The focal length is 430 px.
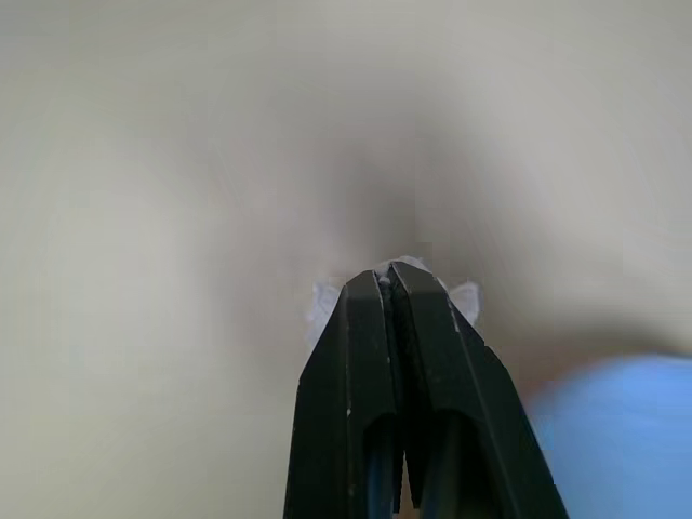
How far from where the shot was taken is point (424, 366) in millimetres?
62

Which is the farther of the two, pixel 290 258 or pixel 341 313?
pixel 290 258

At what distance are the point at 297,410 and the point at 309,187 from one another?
0.303ft

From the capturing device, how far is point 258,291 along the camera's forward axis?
130 millimetres

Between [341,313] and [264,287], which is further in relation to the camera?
[264,287]

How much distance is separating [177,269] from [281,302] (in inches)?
1.25

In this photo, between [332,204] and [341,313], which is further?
[332,204]

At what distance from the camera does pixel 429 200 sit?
15.2cm

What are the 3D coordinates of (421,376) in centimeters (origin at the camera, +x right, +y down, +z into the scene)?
(1.1, 1.7, 6.1)

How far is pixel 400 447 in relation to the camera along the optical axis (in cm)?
6.3

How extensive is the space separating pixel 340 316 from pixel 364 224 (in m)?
0.074

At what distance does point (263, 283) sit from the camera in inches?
5.15

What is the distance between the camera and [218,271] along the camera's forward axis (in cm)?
12.8

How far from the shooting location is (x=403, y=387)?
0.067 metres

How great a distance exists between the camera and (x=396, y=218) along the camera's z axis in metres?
0.148

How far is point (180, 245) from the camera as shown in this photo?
0.126 metres

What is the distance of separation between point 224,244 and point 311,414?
8.2 cm

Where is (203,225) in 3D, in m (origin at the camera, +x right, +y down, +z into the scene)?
(-0.042, -0.010, 0.129)

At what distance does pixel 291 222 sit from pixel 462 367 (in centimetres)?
8.7

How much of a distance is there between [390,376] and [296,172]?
9.4 cm

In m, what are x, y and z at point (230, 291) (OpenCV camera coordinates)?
(-0.033, 0.010, 0.128)
